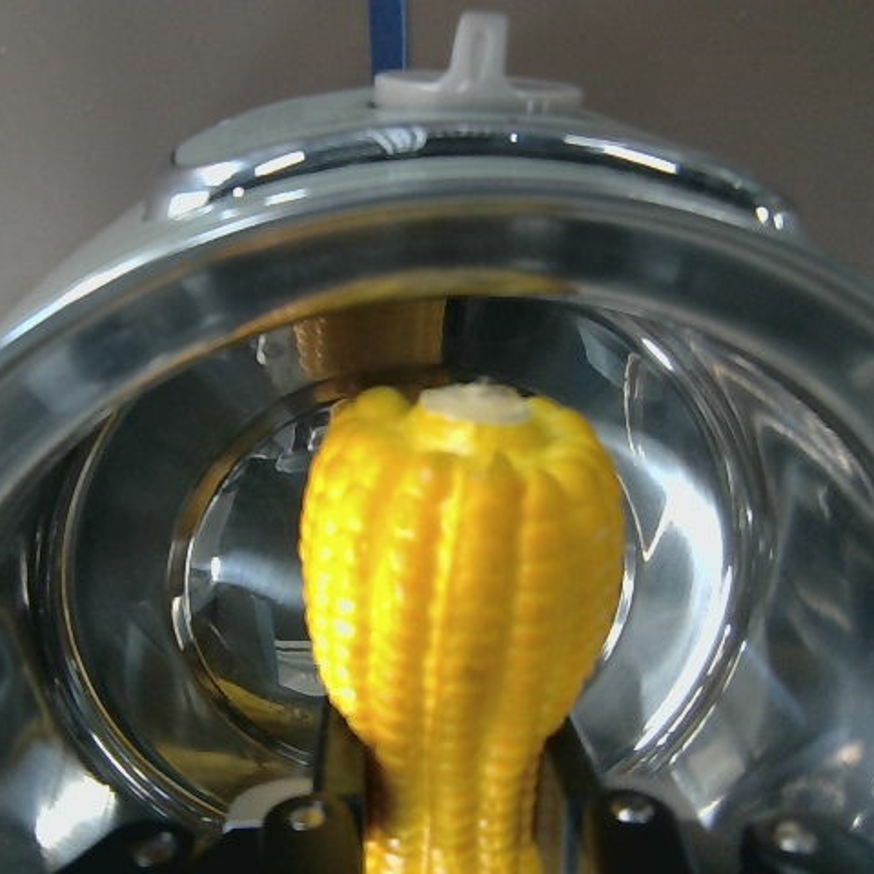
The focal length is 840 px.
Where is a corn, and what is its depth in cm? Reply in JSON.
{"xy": [463, 536], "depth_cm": 11.8}
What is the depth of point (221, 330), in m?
0.129
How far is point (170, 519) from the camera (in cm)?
22.7
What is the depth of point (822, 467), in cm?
18.1
